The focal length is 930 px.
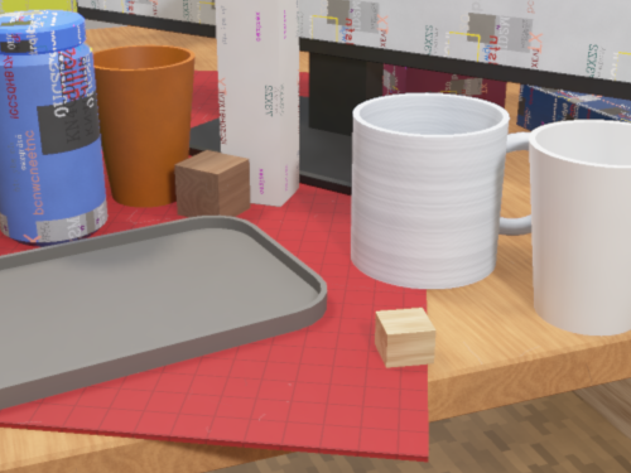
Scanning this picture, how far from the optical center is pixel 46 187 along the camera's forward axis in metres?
0.551

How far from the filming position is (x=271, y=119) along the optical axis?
61.0 centimetres

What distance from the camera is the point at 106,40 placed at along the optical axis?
1.151 meters

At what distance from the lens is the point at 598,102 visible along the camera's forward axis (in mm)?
739

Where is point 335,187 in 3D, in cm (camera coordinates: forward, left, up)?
(65.6, -1.4, 3.5)

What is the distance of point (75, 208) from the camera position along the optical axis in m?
0.564

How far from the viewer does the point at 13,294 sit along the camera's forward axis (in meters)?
0.507

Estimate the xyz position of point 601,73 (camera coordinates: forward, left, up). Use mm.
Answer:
(604, -182, 104)

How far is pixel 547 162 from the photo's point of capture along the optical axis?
455mm

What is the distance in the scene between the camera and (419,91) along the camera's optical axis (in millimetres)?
821

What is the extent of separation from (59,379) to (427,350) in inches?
6.80

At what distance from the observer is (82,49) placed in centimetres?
54.5

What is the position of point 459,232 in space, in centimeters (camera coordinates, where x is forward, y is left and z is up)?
(51.2, -7.8, 0.2)
